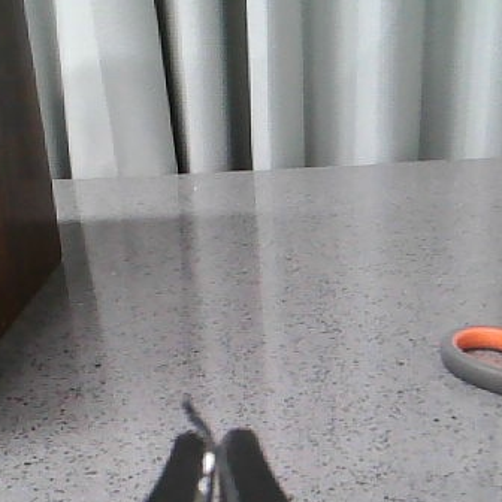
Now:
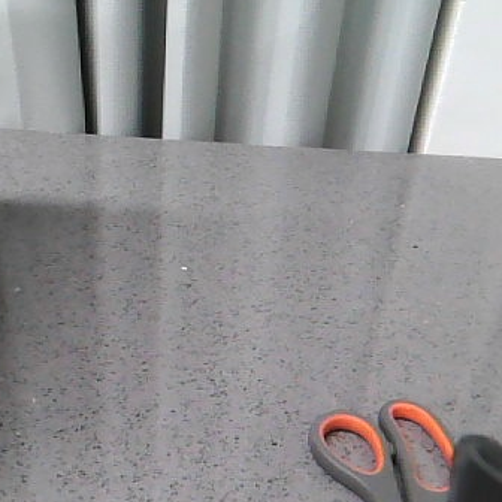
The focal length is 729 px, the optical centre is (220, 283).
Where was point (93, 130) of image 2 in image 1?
[185, 171]
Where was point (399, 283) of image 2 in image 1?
out of view
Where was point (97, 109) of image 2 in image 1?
[188, 152]
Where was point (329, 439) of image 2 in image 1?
[465, 357]
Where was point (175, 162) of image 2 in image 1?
[267, 182]
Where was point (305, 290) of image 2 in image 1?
[417, 253]
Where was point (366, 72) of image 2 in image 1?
[455, 77]
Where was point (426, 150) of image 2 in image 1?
out of view
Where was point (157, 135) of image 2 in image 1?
[248, 168]
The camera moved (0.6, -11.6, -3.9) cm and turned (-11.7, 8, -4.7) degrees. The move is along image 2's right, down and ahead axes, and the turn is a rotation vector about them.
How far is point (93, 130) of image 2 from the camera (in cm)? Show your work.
Same point in image 1: (185, 171)
Lens distortion: small
Corrected for the turn = (185, 171) rotated by (11.7, -8, 4.7) degrees = (93, 1)
Parallax in y = 1 − 130 = -129 px
Pixels from centre = 1 − 283 = -282 px
Depth = (focal length × move down − pixels from centre × move ahead) / parallax = (729 × (-11.6) − (-282) × (-3.9)) / (-129) = (-8456.4 − 1099.8) / (-129) = -9556.2 / (-129) = 74.1 cm
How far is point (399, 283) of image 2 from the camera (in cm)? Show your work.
Same point in image 1: out of view, so can't triangulate
Depth ≈ 54.1 cm
